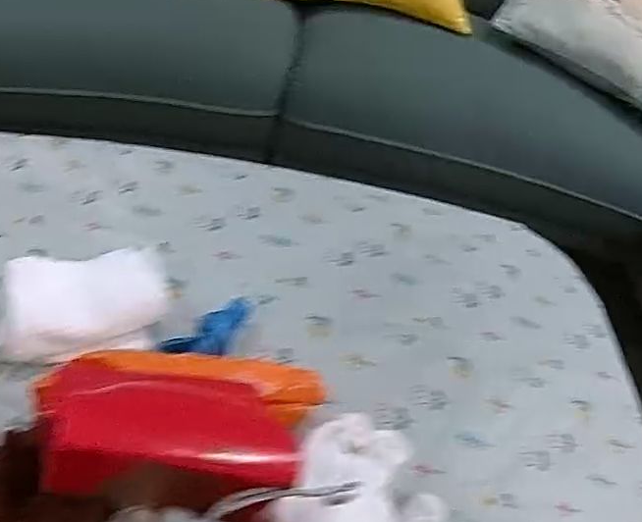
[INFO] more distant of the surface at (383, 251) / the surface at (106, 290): surface at (383, 251)
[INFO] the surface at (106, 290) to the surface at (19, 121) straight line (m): 0.622
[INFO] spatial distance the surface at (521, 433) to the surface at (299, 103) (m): 0.625
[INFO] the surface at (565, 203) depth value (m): 0.971
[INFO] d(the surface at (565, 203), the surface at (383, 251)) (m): 0.631
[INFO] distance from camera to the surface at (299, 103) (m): 0.863
